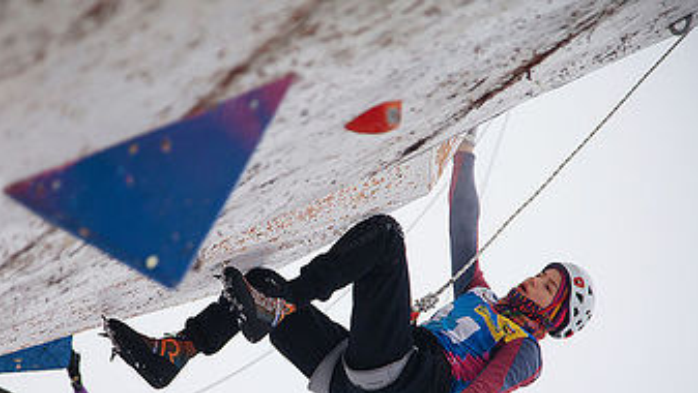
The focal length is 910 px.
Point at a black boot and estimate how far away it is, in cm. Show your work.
Location: (150, 352)
Edges: (106, 334), (185, 365)
Span in pixels = sqrt((185 - 106)^2 + (365 - 334)^2) = 85 px
Actual span: about 22.9 cm
Depth = focal length * actual span / span in pixels = 910 * 22.9 / 85 = 245.2 cm
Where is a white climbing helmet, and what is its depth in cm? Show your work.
Location: (576, 300)
Edges: (570, 336), (578, 267)
Span in pixels = sqrt((578 - 570)^2 + (336 - 267)^2) = 69 px
Actual span: about 21.0 cm
Depth = focal length * actual span / span in pixels = 910 * 21.0 / 69 = 277.0 cm
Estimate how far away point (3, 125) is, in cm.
126.9
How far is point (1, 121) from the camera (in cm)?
126.3
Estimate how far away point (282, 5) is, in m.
1.32
